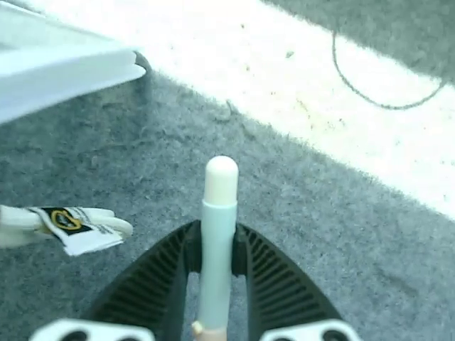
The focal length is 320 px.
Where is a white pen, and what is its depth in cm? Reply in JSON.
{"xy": [218, 219], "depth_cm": 12.2}
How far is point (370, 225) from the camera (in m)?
0.220
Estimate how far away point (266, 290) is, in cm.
9.2
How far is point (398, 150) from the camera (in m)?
0.225
